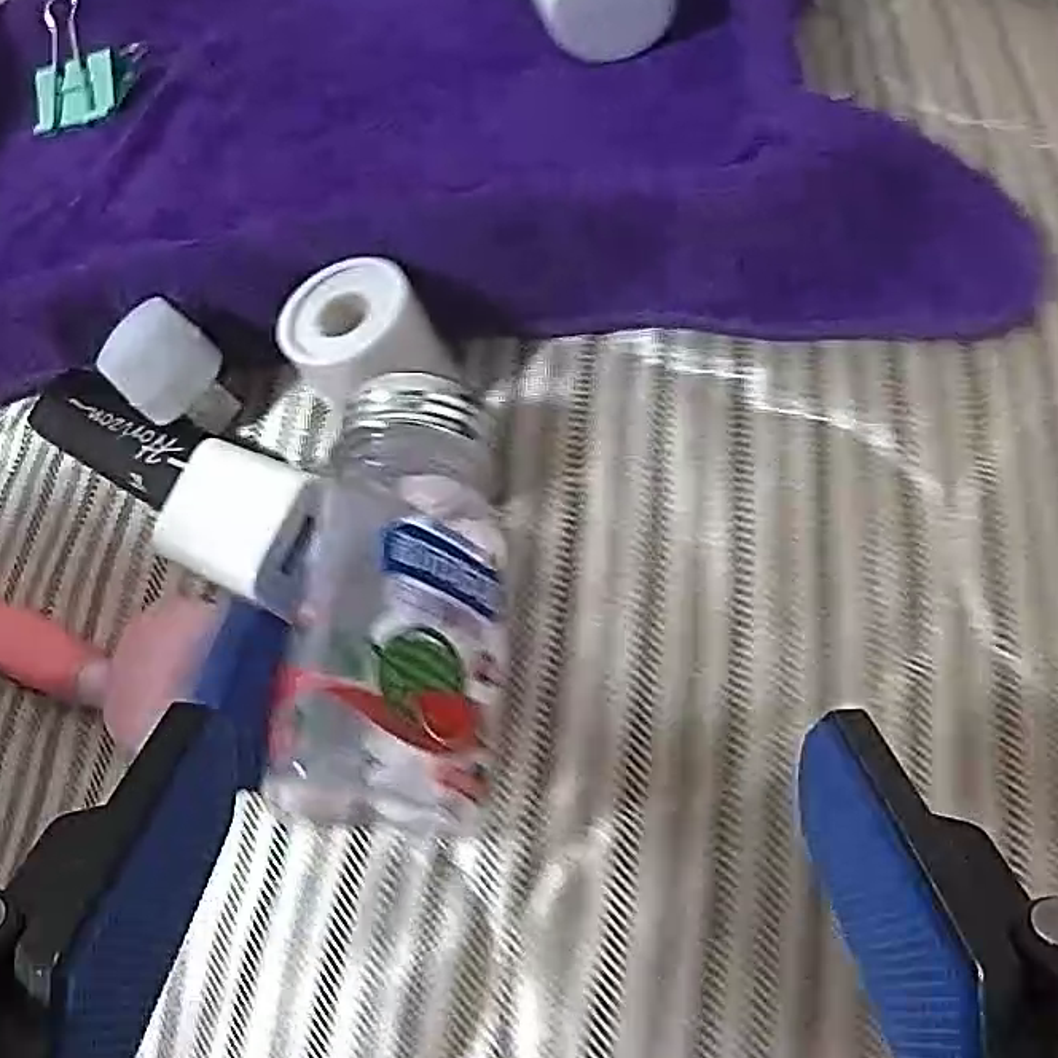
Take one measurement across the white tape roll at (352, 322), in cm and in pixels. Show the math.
Physical span ≈ 2.8 cm
Edge pixels: (299, 376), (420, 305)
Span in the image = sqrt((420 - 299)^2 + (376 - 305)^2) = 140 px
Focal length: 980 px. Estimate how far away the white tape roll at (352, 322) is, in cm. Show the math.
Distance = focal length * physical span / span in the image = 980 * 2.8 / 140 = 19.6 cm
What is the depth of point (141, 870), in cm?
8.3
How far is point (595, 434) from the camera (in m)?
0.200
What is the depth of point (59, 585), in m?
0.218
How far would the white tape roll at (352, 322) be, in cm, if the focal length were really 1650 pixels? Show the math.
Distance = focal length * physical span / span in the image = 1650 * 2.8 / 140 = 33.0 cm
